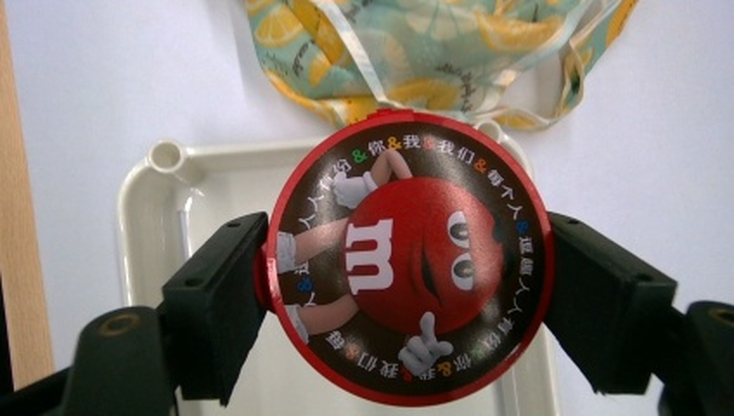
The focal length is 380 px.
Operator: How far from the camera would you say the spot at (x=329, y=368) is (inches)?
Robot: 3.1
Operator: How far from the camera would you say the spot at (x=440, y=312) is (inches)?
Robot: 3.2
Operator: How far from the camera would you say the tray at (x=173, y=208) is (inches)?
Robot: 8.2
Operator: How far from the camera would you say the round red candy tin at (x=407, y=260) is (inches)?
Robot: 3.2
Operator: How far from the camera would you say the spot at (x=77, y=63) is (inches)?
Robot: 8.2
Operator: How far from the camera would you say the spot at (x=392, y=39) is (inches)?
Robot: 7.1
